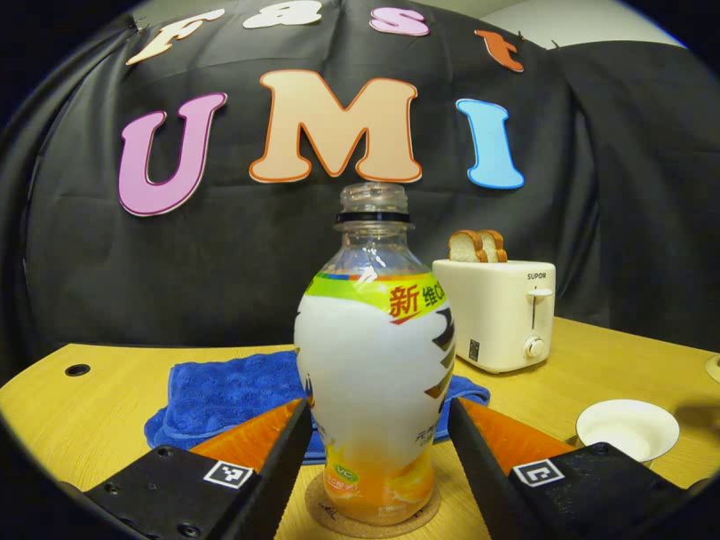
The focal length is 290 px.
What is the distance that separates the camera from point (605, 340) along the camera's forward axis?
41.1cm

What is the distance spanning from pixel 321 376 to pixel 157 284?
0.63 meters

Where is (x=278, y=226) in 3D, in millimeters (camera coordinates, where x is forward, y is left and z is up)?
(594, 178, 109)

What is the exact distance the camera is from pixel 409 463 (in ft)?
0.34

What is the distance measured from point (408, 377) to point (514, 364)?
1.163 ft

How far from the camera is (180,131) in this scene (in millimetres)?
516

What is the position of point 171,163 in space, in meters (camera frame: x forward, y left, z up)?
(0.521, 0.449, 0.287)

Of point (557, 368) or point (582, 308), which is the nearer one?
point (557, 368)

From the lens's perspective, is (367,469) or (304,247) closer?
(367,469)

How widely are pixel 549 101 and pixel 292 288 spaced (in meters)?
1.17

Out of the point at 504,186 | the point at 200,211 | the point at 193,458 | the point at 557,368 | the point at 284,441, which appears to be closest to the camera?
the point at 193,458

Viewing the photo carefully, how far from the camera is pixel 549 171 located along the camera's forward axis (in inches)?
28.09

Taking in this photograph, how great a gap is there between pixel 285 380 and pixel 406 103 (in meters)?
0.75

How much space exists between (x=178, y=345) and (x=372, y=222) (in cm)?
67.0

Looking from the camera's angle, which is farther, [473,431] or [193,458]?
[473,431]

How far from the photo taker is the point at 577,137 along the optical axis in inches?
29.30

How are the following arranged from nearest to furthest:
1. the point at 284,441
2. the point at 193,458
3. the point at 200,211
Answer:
the point at 193,458 < the point at 284,441 < the point at 200,211

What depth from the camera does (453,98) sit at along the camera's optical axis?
665mm

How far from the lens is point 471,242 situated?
470mm

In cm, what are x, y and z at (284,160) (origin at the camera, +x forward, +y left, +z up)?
(57.4, 17.1, 27.6)

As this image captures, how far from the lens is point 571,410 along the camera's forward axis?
219 mm

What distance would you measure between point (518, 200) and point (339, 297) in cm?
80.7

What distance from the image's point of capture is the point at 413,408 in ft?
0.30
